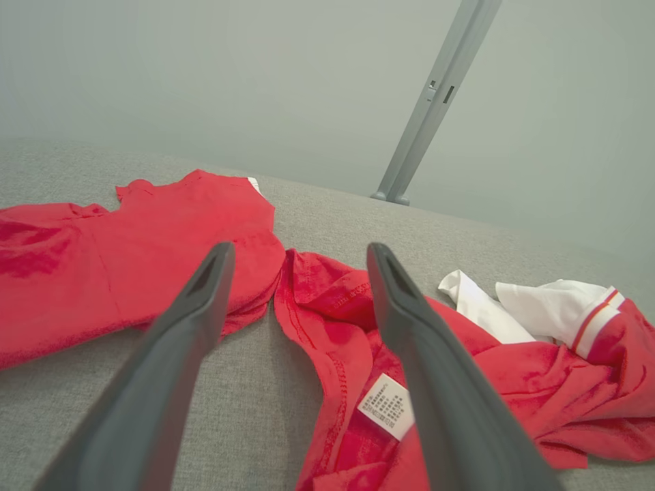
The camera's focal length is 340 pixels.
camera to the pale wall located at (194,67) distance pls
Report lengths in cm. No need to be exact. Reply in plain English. From the lens, the pale wall located at (194,67) is about 60 cm away.
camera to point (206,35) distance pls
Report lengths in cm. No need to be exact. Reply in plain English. From the lens, point (206,35) is about 57 cm away.
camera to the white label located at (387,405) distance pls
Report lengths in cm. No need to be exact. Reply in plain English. From the lens, the white label located at (387,405) is about 20 cm away.
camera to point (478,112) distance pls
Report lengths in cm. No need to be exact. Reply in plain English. From the lens, point (478,112) is about 74 cm away.
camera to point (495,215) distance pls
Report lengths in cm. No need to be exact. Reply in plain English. From the lens, point (495,215) is about 91 cm away.
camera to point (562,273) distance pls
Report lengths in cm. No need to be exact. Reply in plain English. From the lens, point (562,273) is about 47 cm away.
